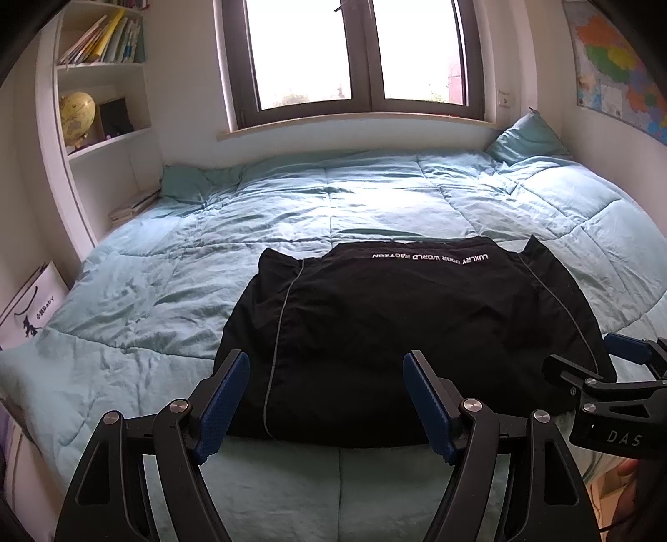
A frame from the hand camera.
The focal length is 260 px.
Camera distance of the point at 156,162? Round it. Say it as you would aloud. Ninety-seven centimetres
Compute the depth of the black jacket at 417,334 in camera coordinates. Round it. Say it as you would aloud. Twenty-four centimetres
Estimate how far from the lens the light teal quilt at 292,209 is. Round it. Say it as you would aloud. Seventy-two centimetres
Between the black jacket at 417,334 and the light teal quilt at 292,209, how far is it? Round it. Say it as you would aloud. Fifty-eight centimetres
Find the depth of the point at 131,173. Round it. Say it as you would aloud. Ninety-five centimetres
